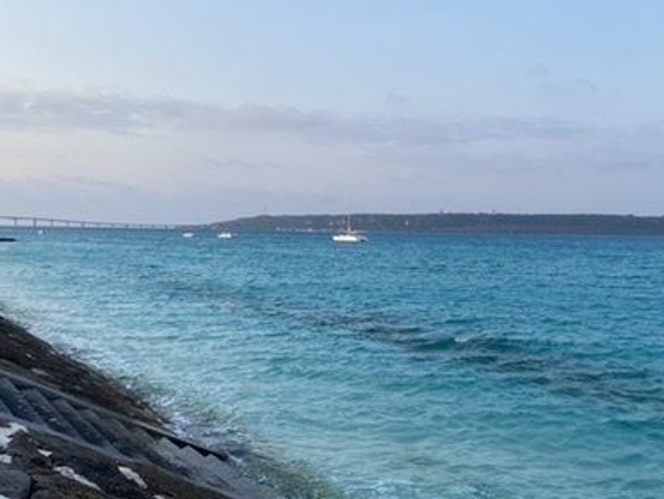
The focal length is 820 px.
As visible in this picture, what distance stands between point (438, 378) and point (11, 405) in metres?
12.8

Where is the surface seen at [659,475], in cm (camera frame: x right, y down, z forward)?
(555, 385, 1347)

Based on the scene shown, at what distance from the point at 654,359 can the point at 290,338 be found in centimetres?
1274

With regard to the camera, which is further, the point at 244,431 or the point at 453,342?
the point at 453,342

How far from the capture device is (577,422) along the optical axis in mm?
17013

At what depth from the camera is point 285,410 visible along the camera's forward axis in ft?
61.6

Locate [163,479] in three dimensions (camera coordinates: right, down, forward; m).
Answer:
(-1.89, 2.60, 9.50)

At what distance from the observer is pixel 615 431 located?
53.7ft

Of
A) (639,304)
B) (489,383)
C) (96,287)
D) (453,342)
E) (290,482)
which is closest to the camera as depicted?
(290,482)

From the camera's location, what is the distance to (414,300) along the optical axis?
1799 inches

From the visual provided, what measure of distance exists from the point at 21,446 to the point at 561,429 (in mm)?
11342

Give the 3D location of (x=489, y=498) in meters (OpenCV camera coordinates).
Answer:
(2.41, 3.81, 12.38)

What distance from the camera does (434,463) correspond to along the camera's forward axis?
14235mm

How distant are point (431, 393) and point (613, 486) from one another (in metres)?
7.35

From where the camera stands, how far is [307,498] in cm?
1251

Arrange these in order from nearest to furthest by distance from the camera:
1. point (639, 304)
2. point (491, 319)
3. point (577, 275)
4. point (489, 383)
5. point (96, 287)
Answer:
point (489, 383) → point (491, 319) → point (639, 304) → point (96, 287) → point (577, 275)

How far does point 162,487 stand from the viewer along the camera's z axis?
886cm

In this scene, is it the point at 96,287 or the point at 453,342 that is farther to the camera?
the point at 96,287

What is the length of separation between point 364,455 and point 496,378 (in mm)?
8338

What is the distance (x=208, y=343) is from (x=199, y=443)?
47.4ft

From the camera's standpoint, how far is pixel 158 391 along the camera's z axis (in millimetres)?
21269

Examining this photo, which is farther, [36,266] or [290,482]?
[36,266]

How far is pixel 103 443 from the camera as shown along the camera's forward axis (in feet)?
37.6
